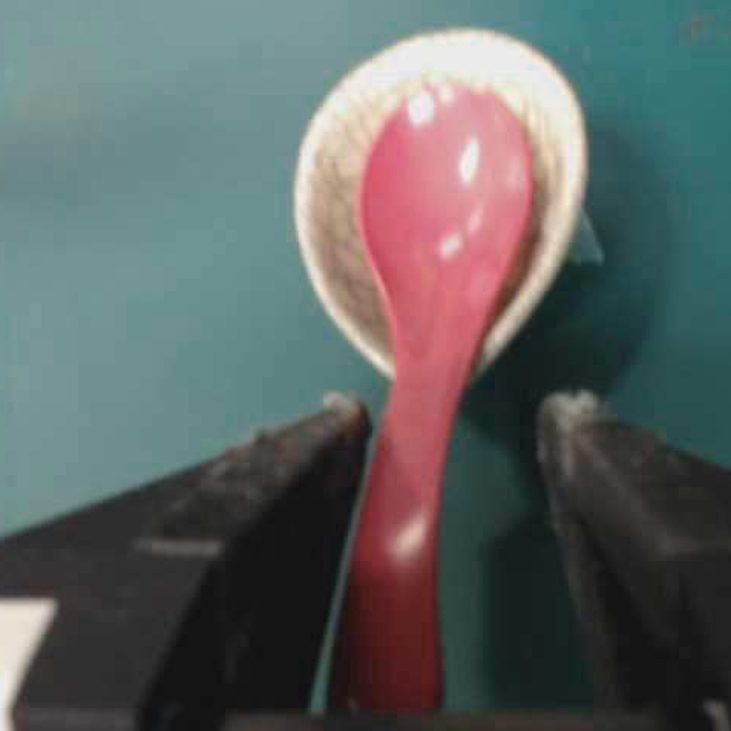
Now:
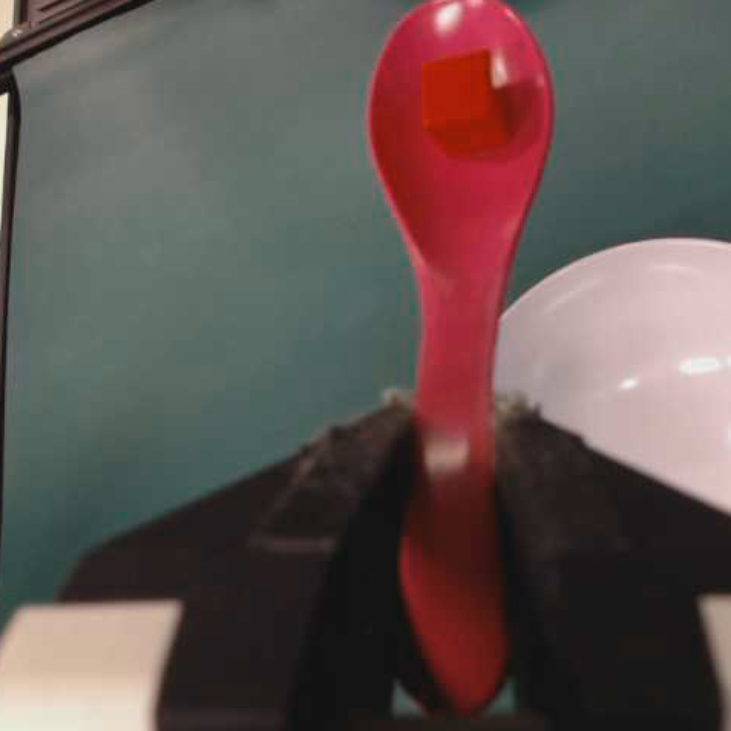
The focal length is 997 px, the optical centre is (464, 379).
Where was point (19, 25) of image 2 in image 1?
out of view
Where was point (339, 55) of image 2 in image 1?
out of view
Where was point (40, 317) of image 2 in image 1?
out of view
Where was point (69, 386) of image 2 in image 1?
out of view
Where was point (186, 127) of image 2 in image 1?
out of view
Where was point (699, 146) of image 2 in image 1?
out of view
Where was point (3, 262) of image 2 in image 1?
out of view
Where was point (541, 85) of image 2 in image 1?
moved
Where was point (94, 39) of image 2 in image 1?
out of view
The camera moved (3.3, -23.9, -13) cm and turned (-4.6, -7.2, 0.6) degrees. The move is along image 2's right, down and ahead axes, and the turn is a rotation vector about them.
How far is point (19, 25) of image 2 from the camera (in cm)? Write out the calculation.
In image 1: out of view, so can't triangulate
Estimated depth ≈ 67.0 cm
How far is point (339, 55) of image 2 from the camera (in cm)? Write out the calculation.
In image 1: out of view, so can't triangulate
Estimated depth ≈ 55.9 cm
